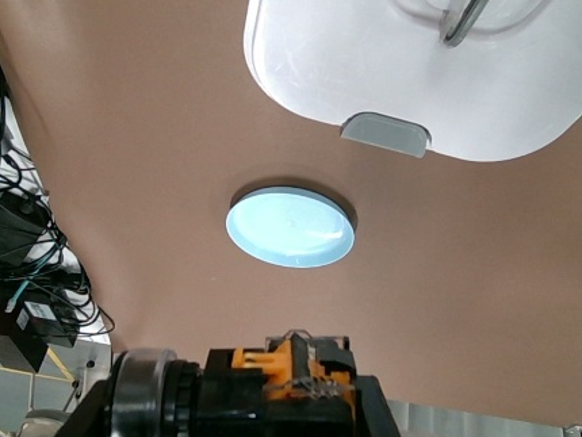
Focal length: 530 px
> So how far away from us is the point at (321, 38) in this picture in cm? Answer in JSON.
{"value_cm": 33.7}
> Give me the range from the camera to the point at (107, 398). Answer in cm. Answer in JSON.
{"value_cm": 13.6}
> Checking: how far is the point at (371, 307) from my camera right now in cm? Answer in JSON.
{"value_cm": 94.3}
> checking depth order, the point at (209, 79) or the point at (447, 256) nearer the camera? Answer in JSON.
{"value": "point at (209, 79)"}
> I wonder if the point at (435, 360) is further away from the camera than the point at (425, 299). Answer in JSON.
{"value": true}
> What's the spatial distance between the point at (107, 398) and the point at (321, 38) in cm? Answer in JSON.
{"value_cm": 26.7}
